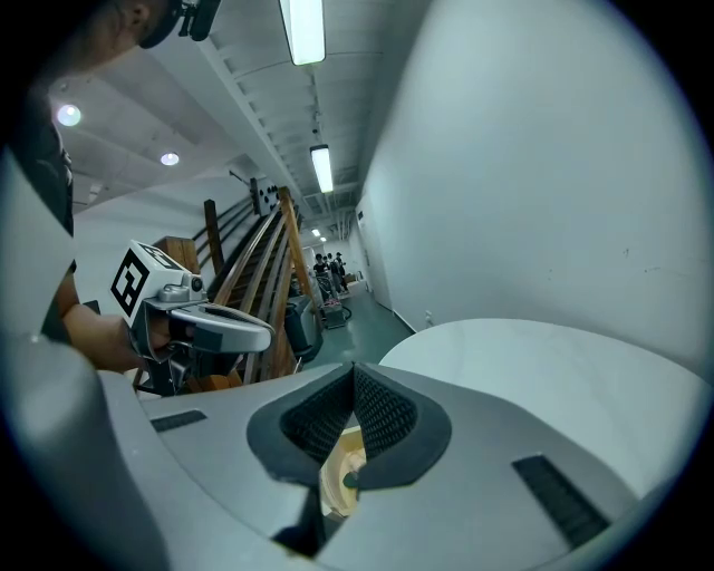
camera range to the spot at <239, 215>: 10.7 feet
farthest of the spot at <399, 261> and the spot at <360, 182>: the spot at <360, 182>
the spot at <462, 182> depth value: 2.1 feet
